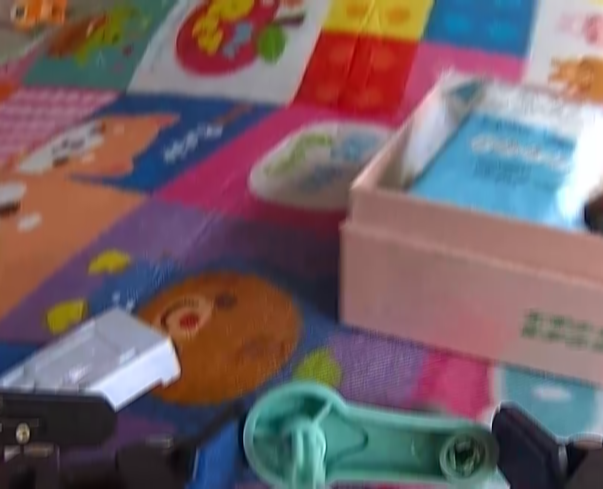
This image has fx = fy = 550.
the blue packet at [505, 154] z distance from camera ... 8.0 in
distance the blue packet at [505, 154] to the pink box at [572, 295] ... 2.4 in
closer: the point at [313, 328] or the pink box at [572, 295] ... The pink box at [572, 295]
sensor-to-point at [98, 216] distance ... 12.9 in
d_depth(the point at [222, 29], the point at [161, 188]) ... 7.7 in
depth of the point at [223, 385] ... 8.3 in
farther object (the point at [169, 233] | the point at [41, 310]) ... The point at [169, 233]
